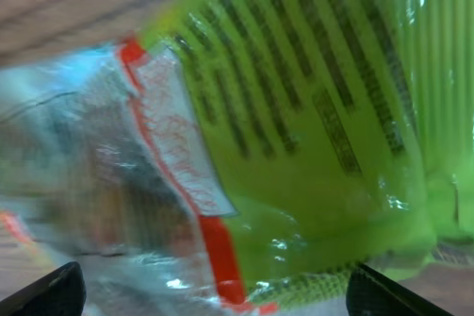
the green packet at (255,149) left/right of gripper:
right
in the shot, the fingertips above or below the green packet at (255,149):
below
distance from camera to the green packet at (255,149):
10.8 cm
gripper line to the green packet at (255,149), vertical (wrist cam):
up 3.2 cm
